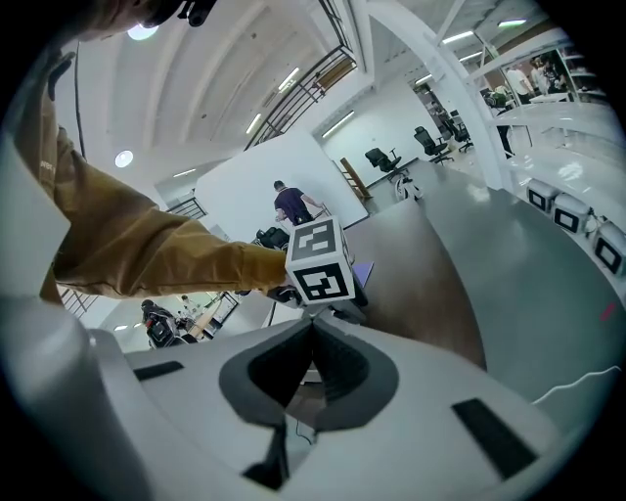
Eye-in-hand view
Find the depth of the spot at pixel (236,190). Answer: About 343.3 cm
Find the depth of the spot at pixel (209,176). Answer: About 347.1 cm
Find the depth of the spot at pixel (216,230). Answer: About 463.5 cm
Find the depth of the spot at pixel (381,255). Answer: About 42.8 cm
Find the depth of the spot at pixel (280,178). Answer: About 293.6 cm
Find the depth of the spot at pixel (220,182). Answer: About 347.0 cm
